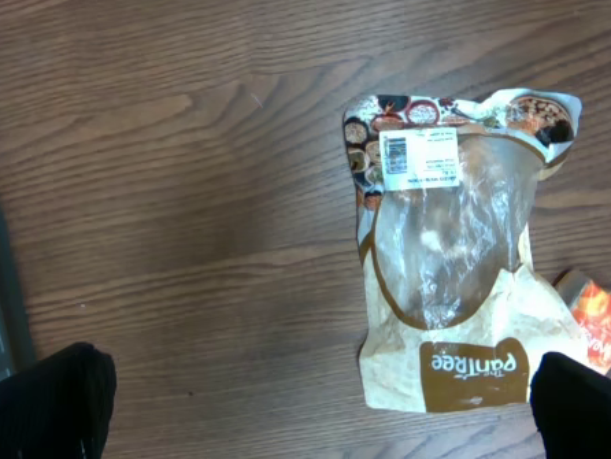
Q: Tell me the sideways offset of the orange packet relative to the end effector. I need it in mm.
A: right by 196
Q: How much farther forward along the gripper's pointing direction is the orange packet than the fingertips? I need it in mm.
A: 163
